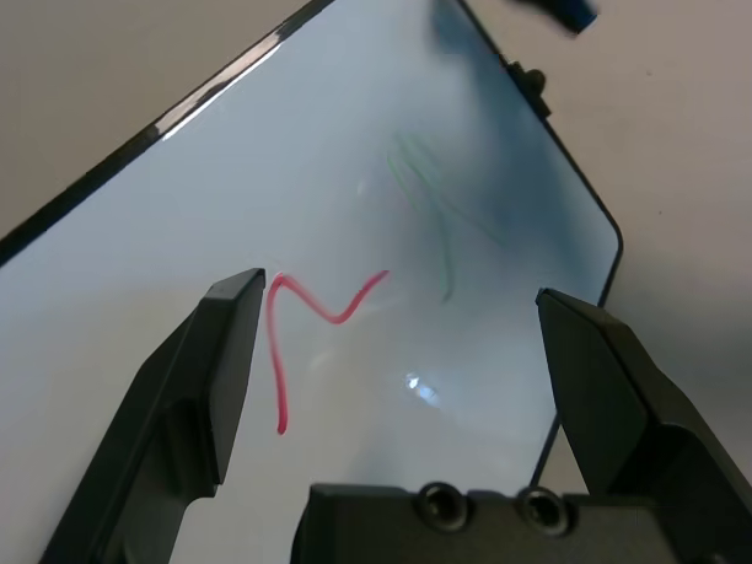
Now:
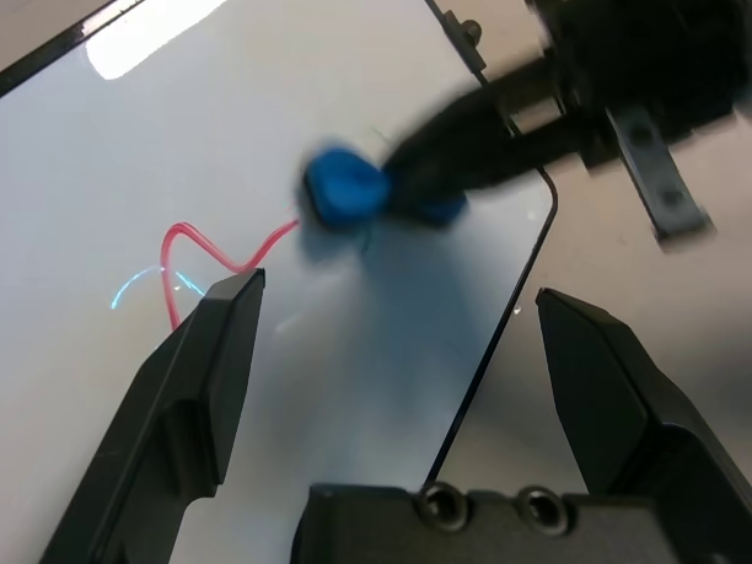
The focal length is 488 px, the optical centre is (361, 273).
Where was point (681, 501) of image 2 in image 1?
on the gripper
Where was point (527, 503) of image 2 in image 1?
on the gripper
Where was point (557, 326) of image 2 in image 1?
on the gripper
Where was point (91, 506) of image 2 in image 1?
on the gripper
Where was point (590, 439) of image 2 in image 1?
on the gripper
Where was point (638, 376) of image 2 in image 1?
on the gripper
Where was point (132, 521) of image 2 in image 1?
on the gripper
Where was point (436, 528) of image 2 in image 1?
on the gripper
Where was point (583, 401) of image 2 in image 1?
on the gripper
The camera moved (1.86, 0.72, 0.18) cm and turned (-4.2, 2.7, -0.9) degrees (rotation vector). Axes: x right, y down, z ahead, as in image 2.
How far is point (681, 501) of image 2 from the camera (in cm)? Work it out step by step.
Same point in image 1: it moves with the camera, so can't triangulate
Depth by eye ≈ 7.7 cm
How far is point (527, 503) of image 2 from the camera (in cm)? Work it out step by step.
Same point in image 1: it moves with the camera, so can't triangulate
Depth by eye ≈ 6.0 cm
